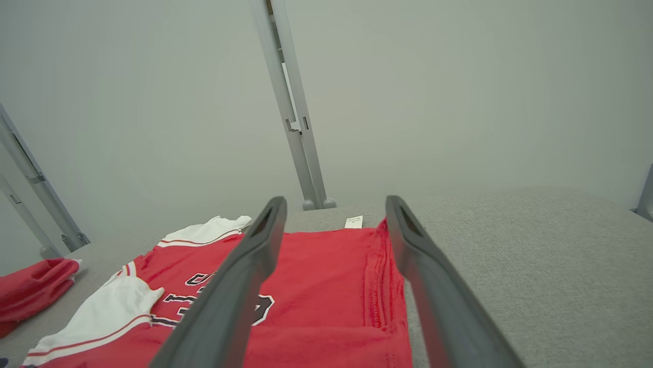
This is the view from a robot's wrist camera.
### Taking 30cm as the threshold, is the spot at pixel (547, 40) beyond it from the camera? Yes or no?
Yes

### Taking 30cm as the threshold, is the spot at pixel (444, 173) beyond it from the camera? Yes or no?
Yes

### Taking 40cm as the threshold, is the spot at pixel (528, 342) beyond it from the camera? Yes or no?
No

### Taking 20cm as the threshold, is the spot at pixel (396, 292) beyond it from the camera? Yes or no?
Yes

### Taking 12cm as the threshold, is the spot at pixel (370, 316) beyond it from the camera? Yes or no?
Yes

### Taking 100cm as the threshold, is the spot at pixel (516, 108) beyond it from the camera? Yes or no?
No

